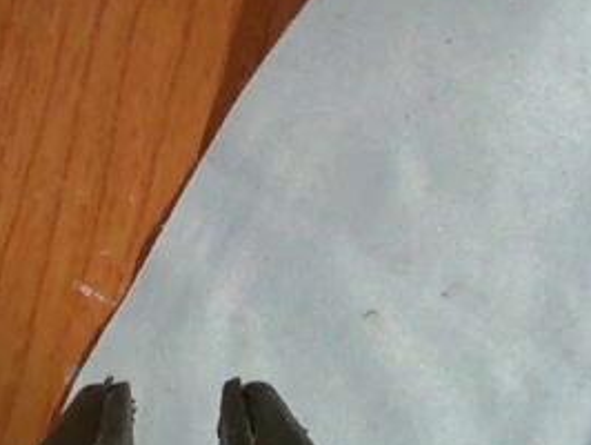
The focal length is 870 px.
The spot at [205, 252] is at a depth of 5.4 inches.
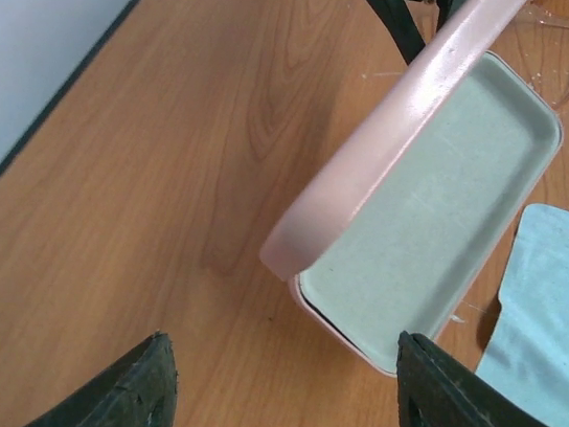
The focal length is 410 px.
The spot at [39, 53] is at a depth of 14.5 inches.
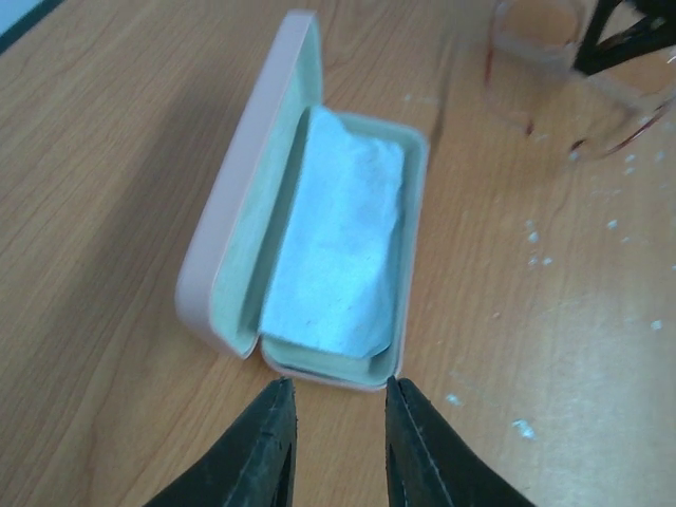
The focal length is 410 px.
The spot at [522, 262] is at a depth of 9.8 inches.
